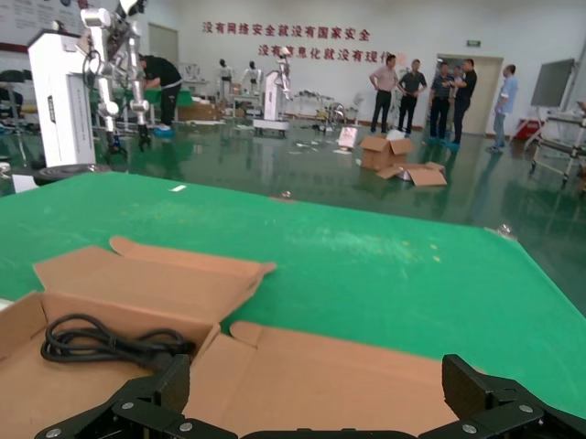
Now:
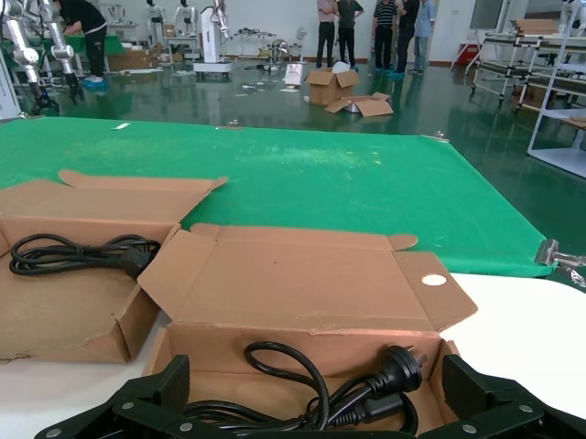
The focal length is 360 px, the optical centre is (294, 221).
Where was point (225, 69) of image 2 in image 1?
[282, 126]
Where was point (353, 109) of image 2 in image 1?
[405, 177]
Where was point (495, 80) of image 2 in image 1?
[558, 159]
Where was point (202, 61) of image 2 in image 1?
[262, 118]
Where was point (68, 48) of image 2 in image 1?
[144, 102]
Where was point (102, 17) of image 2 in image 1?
[178, 75]
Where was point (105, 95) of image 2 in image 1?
[170, 142]
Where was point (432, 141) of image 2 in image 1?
[497, 236]
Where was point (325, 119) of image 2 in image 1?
[376, 183]
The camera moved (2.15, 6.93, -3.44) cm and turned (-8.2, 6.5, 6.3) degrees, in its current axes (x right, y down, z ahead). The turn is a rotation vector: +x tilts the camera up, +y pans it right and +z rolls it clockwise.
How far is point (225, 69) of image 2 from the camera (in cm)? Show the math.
Same point in image 1: (282, 126)
Lens distortion: small
Without the rotation = (282, 126) rotated by (8.2, -6.5, -6.3) degrees = (225, 71)
Parallax in y = 71 - 69 = 2 px, too small to triangulate
Depth by eye ≈ 523.5 cm
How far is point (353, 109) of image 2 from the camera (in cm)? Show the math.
Same point in image 1: (405, 177)
Lens distortion: small
Without the rotation = (405, 177) rotated by (8.2, -6.5, -6.3) degrees = (356, 116)
Parallax in y = 116 - 109 = 7 px, too small to triangulate
Depth by eye ≈ 341.8 cm
